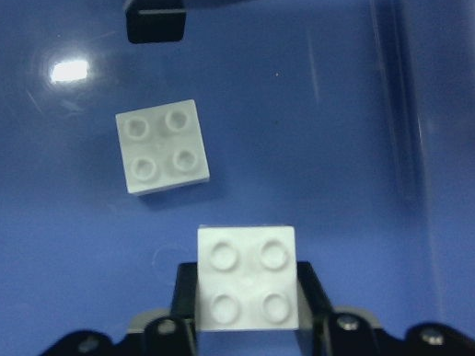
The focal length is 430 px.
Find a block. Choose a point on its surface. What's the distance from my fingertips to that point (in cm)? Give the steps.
Where the fingertips would meet: at (244, 289), depth ≈ 16.0 cm
Block: at (160, 139), depth ≈ 16.7 cm
Ahead = object depth - fingertip depth = 16.7 - 16.0 = 0.7 cm
Right of the fingertips ≈ -3.2 cm
Down from the fingertips ≈ -5.6 cm
Distance = √(ahead² + right² + down²) = √(0.7² + (-3.2)² + (-5.6)²) = 6.5 cm
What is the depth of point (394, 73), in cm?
19.4
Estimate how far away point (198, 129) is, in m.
0.169
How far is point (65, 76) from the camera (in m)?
0.193
